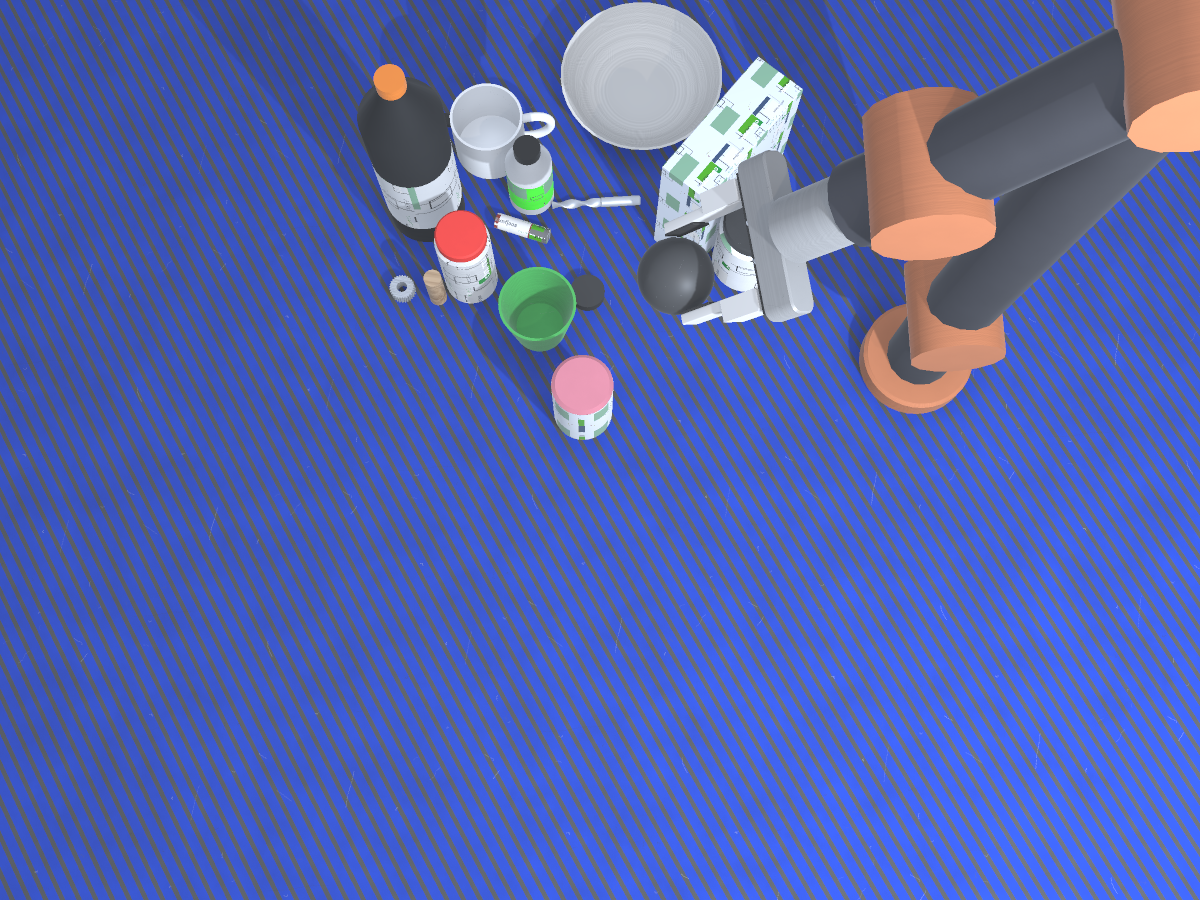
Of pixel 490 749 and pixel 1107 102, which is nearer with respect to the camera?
pixel 1107 102

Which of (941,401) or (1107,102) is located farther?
(941,401)

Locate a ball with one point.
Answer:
(675,275)

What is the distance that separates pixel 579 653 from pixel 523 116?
24.15 inches

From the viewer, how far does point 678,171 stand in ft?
4.583

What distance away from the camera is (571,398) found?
142.6 cm

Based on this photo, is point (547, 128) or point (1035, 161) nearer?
point (1035, 161)

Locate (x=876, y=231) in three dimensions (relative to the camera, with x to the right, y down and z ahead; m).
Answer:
(0.209, -0.165, 1.024)

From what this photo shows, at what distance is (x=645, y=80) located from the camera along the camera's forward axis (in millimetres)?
1637

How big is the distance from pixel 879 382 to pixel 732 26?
0.487 metres

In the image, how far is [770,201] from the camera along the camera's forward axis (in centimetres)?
114.8

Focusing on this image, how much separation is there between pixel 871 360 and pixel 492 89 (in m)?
0.533

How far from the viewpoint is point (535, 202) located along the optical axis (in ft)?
5.141

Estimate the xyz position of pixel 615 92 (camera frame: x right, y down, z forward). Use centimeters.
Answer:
(1.9, -43.1, 163.3)

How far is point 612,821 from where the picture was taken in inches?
57.03

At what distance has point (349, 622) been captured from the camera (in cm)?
149.4

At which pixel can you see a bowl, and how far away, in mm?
[641,75], 1638 mm

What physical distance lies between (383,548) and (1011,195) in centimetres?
77.3

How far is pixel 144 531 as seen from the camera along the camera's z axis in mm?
1516
